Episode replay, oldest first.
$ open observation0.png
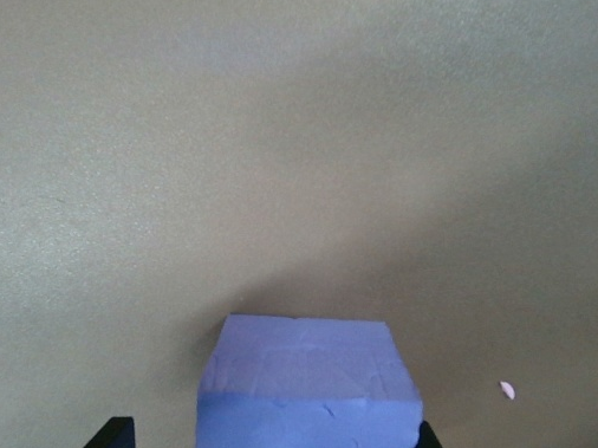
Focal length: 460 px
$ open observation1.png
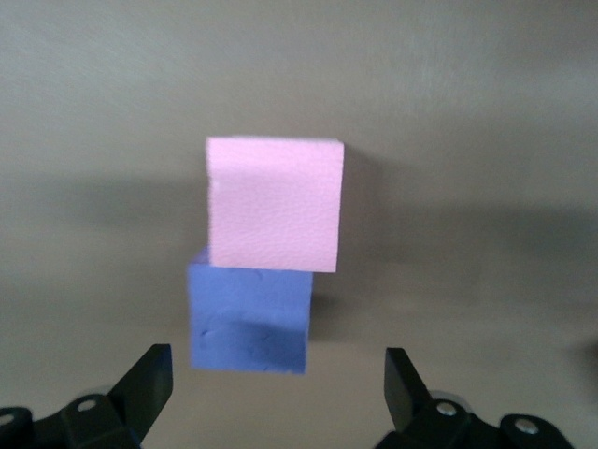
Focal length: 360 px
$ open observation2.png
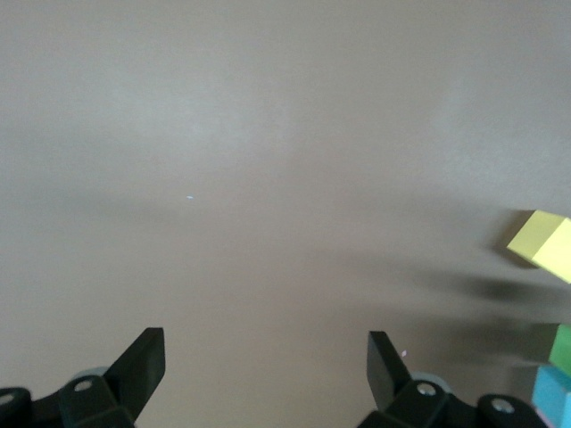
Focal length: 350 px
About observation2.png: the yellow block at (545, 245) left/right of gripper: Right
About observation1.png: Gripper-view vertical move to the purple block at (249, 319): Up
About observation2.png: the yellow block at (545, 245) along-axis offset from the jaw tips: 26 cm
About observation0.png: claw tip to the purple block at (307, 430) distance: 5 cm
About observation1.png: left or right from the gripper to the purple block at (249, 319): Left
